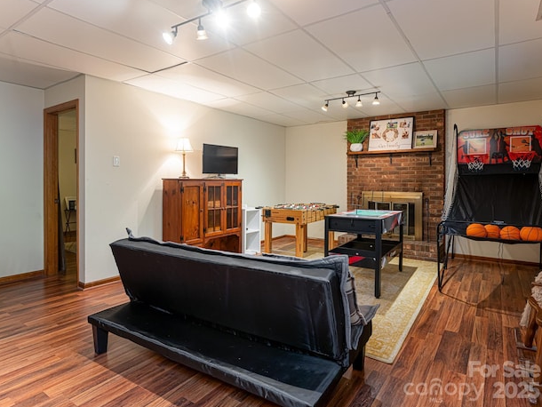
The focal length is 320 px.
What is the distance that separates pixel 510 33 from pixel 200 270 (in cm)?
300

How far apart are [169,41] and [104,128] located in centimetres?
183

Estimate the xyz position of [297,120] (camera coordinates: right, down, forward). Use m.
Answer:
(0.52, -1.65, 6.41)

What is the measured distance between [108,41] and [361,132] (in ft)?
14.6

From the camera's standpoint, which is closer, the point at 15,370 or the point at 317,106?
the point at 15,370

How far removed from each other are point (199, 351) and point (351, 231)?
2408mm

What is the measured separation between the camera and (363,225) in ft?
12.1

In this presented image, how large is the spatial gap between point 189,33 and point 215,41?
0.75 feet

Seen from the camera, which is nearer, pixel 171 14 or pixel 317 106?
pixel 171 14

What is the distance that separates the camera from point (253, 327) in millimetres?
1912

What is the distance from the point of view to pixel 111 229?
4.03m

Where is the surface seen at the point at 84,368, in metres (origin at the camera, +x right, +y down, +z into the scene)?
(-1.26, 1.12, 2.24)

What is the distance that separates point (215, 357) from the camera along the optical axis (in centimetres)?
180

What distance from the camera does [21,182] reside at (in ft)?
13.9

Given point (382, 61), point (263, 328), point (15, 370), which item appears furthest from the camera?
point (382, 61)

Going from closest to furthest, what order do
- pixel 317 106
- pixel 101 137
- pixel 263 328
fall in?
1. pixel 263 328
2. pixel 101 137
3. pixel 317 106

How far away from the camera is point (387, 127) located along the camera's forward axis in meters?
5.84

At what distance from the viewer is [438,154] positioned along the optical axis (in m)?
5.43

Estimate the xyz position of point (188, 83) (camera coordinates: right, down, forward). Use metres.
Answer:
(-1.01, -1.49, 4.00)

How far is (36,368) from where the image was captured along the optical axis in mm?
2259

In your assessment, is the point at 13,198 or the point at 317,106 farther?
the point at 317,106

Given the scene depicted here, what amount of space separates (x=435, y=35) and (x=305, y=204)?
372cm

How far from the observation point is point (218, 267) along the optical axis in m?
1.87
